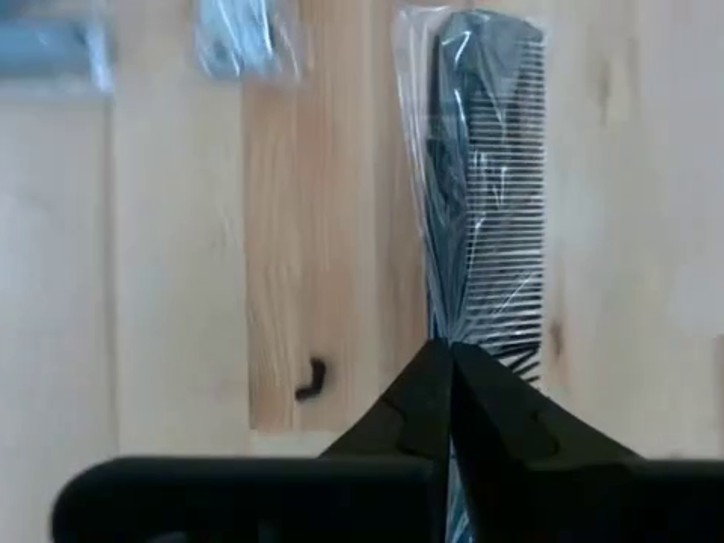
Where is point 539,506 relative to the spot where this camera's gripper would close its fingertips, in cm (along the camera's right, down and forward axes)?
(0.0, 0.7, -5.5)

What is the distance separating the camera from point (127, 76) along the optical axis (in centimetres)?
16.8

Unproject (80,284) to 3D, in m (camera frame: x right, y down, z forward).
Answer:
(-0.092, 0.004, 0.169)

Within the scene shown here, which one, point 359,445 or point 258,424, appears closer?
point 359,445

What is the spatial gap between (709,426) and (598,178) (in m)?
0.090

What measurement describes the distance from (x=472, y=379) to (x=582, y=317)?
91mm

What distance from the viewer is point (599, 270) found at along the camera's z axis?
155mm

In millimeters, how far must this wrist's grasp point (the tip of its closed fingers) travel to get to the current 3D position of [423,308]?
52

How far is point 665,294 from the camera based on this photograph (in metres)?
0.153

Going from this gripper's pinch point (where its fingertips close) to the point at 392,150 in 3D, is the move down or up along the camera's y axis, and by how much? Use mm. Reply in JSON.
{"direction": "up", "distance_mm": 59}

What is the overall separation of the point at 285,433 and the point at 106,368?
63mm

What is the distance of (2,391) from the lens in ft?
0.559

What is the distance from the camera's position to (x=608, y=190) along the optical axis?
155 millimetres

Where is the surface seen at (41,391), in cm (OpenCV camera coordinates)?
(-10.5, 4.0, 16.9)

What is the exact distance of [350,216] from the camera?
162 millimetres

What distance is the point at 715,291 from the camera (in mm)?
152

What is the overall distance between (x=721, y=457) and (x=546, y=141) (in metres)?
0.120

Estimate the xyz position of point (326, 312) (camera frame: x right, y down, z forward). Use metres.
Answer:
(-0.011, 0.014, 0.162)

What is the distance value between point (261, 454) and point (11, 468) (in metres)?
0.083

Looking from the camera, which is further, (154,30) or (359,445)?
(154,30)

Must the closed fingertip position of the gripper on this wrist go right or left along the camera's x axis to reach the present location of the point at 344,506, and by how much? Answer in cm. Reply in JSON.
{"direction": "left", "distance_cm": 2.1}

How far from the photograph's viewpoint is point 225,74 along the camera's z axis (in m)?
0.165

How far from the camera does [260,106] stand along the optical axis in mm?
165

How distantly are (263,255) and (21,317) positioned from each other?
8.3 cm
